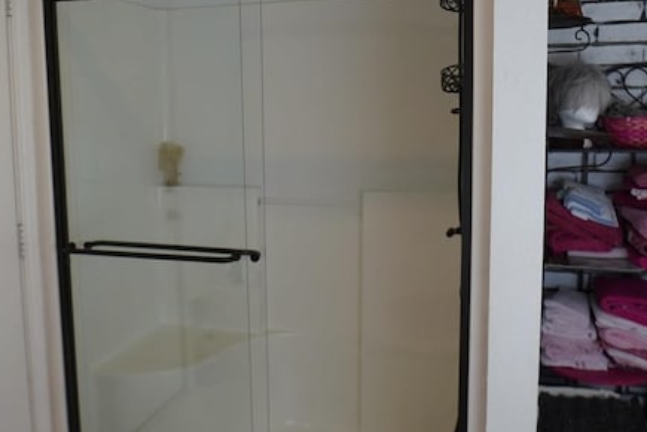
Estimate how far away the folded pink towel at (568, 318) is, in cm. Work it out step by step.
Edge pixels: (541, 325), (594, 326)
Physical size ≈ 18.1 cm
Size in pixels = √((594 - 541)² + (326 - 325)²) = 53 px
Focal length ≈ 670 px
Distance from the camera = focal length × physical size / size in pixels = 670 × 18.1 / 53 = 228.8 cm
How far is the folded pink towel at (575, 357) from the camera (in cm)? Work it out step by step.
Edge pixels: (540, 354), (609, 360)
Physical size ≈ 22.9 cm
Size in pixels = √((609 - 540)² + (360 - 354)²) = 69 px
Distance from the camera = focal length × physical size / size in pixels = 670 × 22.9 / 69 = 222.4 cm
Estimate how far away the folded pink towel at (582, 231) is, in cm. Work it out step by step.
Edge pixels: (544, 230), (621, 231)
Physical size ≈ 25.3 cm
Size in pixels = √((621 - 544)² + (231 - 230)²) = 77 px
Distance from the camera = focal length × physical size / size in pixels = 670 × 25.3 / 77 = 220.1 cm
